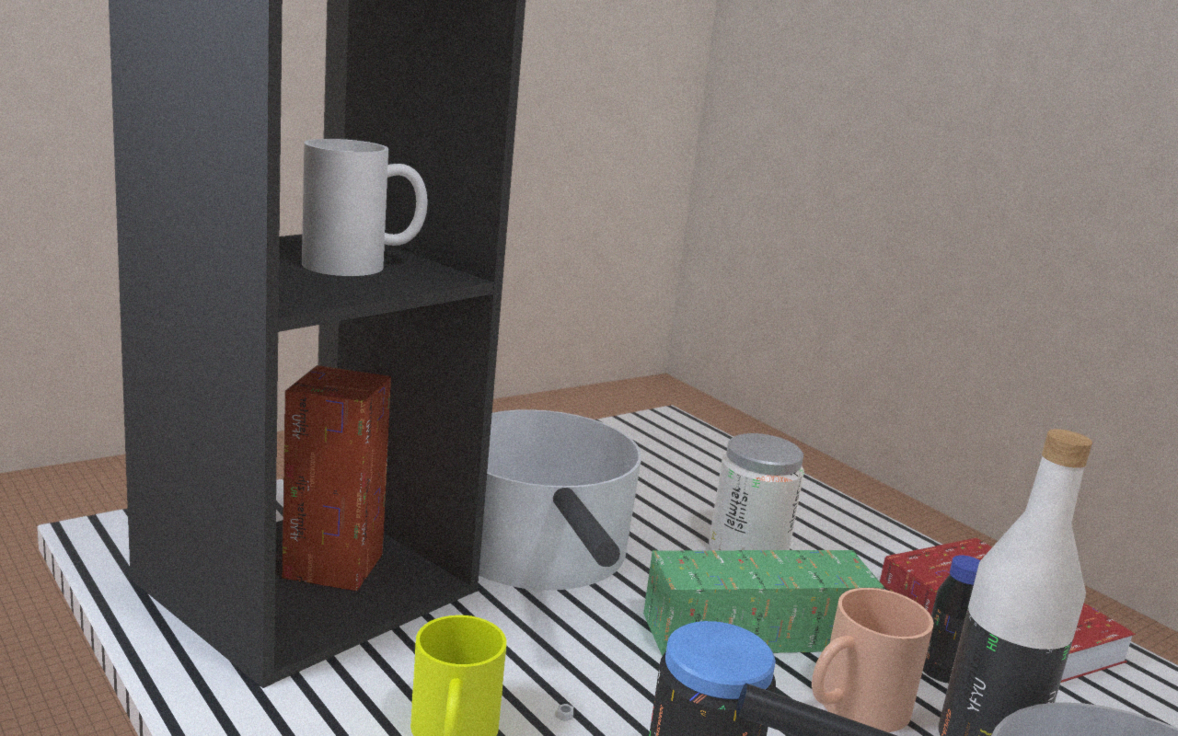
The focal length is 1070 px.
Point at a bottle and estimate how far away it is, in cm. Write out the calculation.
Location: (950, 617)
Opposite edges: (932, 677), (964, 556)
Span in pixels = sqrt((964 - 932)^2 + (677 - 556)^2) = 125 px
Physical span ≈ 11.9 cm
Depth = focal length * physical span / span in pixels = 1070 * 11.9 / 125 = 101.9 cm
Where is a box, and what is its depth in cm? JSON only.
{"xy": [754, 592], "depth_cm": 97.9}
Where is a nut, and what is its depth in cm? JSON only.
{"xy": [565, 712], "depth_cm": 88.0}
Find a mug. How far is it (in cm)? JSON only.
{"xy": [872, 660], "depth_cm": 89.0}
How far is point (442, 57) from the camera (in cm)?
93.9
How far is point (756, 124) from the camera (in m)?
4.07
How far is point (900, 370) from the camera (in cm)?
366.1
